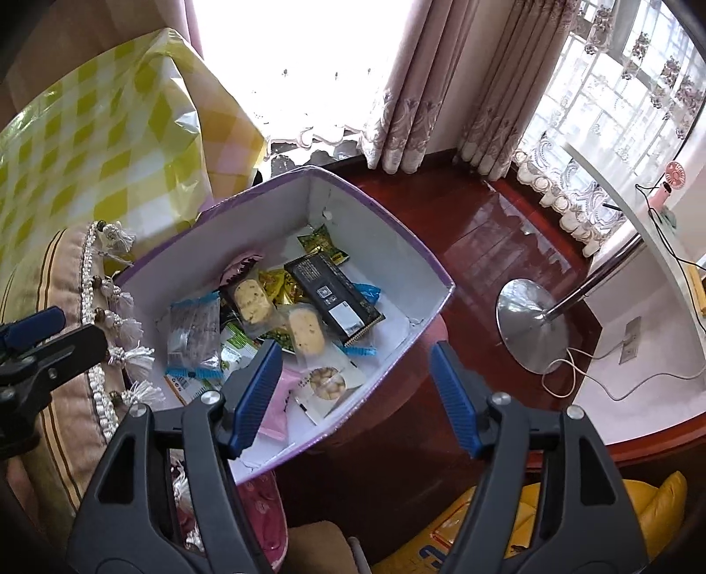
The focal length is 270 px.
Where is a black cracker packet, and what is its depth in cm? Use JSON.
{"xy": [344, 309], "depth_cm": 31.8}
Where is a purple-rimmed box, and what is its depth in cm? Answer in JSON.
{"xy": [265, 218], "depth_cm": 34.1}
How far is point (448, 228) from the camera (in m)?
1.152
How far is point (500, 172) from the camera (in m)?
1.230
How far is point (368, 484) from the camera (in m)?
0.603
